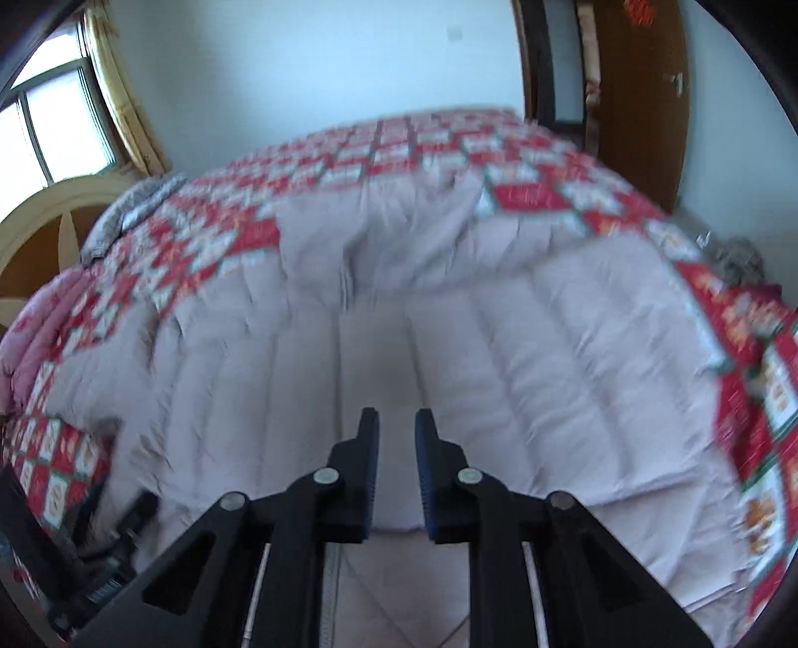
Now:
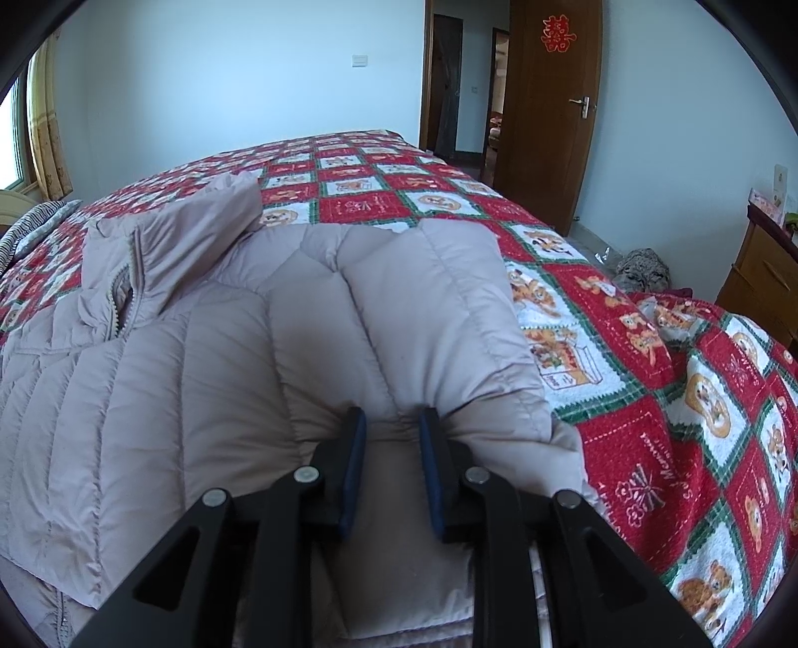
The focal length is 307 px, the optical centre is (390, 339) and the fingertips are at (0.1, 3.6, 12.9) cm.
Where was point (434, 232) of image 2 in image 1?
[632, 252]
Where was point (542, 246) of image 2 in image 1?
[669, 243]
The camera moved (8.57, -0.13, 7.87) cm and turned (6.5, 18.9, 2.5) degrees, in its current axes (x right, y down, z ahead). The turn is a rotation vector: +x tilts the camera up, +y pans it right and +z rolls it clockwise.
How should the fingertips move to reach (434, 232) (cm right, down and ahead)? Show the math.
Same point in image 1: (632, 252)
Lens distortion: too large to triangulate
Estimated depth: about 14.8 cm
Right of the camera: about 2.2 cm
Down from the camera: about -5.4 cm
From the fingertips = (right, down, depth) - fingertips = (2.2, -5.4, 14.8) - (0.1, 3.6, 12.9) = (2.1, -9.0, 1.9) cm
Between the fingers? no
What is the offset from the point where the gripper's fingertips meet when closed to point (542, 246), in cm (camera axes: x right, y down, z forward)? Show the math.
Same point in image 1: (669, 243)
Lens distortion: too large to triangulate
Estimated depth: about 27.7 cm
Right of the camera: about 15.6 cm
Down from the camera: about -9.5 cm
From the fingertips = (right, down, depth) - fingertips = (15.6, -9.5, 27.7) - (0.1, 3.6, 12.9) = (15.5, -13.1, 14.8) cm
Between the fingers? no
